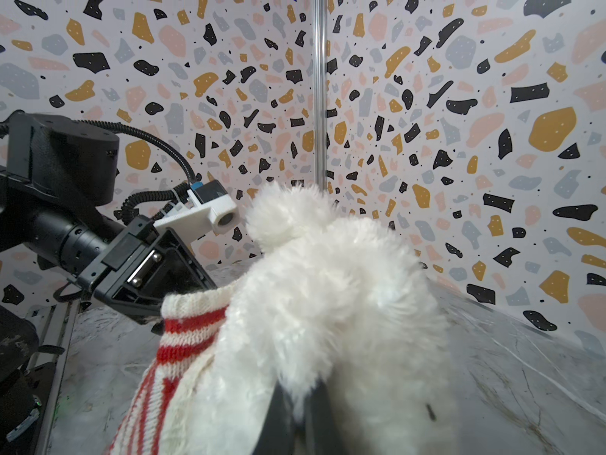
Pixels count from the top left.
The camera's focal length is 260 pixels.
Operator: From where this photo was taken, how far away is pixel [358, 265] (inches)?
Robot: 3.9 inches.
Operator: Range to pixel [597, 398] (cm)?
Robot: 35.8 centimeters.
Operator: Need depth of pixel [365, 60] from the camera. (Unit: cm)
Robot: 69.2 centimeters.
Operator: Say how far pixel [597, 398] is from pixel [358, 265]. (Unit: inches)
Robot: 19.8 inches.
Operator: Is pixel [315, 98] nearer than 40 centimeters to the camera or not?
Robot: No.
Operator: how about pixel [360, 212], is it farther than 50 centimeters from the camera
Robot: Yes.
